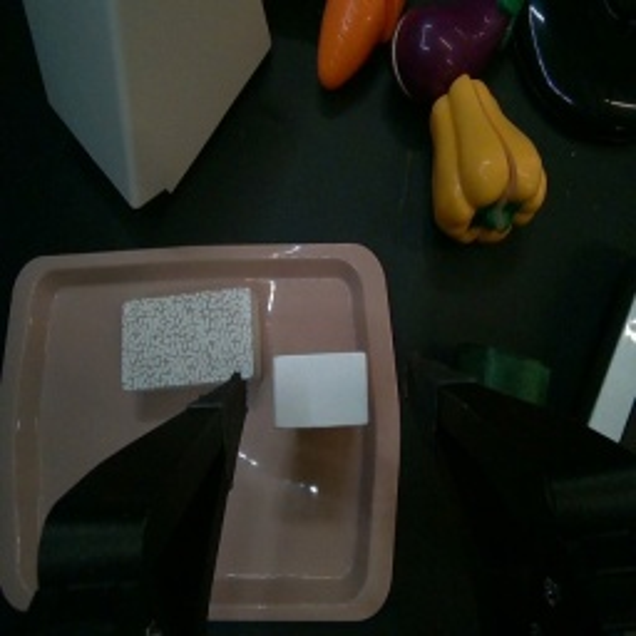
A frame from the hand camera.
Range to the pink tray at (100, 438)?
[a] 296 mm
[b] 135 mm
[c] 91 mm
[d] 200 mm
[d]
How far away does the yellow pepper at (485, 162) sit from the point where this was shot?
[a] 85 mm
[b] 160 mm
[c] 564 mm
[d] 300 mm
[b]
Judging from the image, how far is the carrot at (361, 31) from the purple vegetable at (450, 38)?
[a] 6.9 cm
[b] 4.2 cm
[b]
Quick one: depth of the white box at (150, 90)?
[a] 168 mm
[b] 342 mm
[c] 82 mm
[a]
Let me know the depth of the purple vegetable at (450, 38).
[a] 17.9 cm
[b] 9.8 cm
[a]
